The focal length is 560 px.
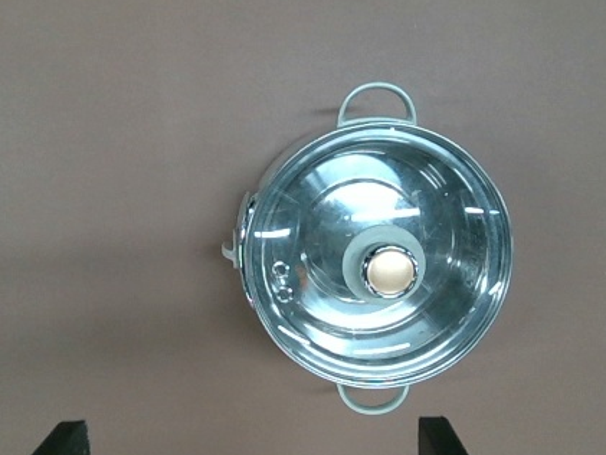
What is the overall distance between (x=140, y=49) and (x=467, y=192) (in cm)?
36.8

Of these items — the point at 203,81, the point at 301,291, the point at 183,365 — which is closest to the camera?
the point at 301,291

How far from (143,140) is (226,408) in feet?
1.050

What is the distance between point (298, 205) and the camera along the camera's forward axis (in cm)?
57.6

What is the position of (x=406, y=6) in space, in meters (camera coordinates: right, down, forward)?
(0.110, -0.236, 0.593)

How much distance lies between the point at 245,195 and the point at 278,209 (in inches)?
3.52

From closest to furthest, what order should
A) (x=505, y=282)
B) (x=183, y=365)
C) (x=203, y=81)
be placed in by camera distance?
1. (x=505, y=282)
2. (x=203, y=81)
3. (x=183, y=365)

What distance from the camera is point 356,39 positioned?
0.596 m

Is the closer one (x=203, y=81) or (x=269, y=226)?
(x=269, y=226)

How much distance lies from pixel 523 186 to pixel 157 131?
0.408 m

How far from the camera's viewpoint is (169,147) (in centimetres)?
60.5

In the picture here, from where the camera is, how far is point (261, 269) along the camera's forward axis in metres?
0.511

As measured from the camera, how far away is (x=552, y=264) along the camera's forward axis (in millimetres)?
636

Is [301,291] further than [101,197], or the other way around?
[101,197]

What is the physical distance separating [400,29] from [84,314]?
0.471 m

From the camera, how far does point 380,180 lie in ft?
1.935

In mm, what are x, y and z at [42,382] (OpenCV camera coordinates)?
(-301, 179, 635)

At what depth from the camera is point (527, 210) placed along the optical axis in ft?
2.058

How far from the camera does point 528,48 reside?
603 millimetres

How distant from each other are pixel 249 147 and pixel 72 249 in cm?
22.9

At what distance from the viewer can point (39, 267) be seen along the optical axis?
61.8 centimetres

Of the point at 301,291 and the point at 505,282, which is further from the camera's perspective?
the point at 301,291

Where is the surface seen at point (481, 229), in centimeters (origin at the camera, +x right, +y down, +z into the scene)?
(16.7, 0.2, 52.4)
